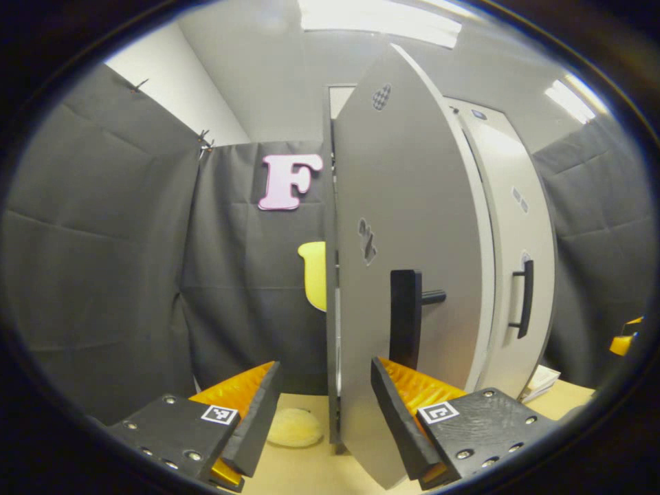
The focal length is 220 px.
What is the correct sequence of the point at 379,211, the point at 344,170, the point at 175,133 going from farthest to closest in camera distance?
the point at 175,133 > the point at 344,170 > the point at 379,211

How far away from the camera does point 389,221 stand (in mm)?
219

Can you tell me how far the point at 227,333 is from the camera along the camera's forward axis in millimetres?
743

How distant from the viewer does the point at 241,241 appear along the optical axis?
33.13 inches

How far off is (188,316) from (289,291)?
1.477 feet

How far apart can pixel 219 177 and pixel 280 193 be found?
1.091 ft

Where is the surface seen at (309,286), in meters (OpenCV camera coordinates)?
(-0.075, 0.164, 0.801)

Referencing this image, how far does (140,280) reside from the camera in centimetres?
53.7

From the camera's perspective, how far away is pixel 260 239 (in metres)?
0.85

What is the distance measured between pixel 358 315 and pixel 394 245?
5.10 inches

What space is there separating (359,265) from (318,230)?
0.61 m

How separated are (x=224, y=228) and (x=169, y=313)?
462mm

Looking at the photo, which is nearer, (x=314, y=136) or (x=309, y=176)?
(x=309, y=176)

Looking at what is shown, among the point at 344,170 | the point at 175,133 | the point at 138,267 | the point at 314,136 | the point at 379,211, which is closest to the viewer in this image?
the point at 379,211

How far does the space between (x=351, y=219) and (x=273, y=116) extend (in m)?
2.55

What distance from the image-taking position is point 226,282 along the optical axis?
2.582 feet

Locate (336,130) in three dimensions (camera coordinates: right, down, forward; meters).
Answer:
(0.014, -0.265, 0.380)

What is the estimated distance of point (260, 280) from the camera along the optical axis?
2.650 ft

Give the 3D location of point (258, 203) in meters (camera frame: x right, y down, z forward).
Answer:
(-0.307, -0.215, 0.898)

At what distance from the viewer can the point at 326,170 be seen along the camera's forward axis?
384 mm

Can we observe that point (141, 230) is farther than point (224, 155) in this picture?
No

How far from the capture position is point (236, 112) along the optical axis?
6.251 ft

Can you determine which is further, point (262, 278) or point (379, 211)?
point (262, 278)
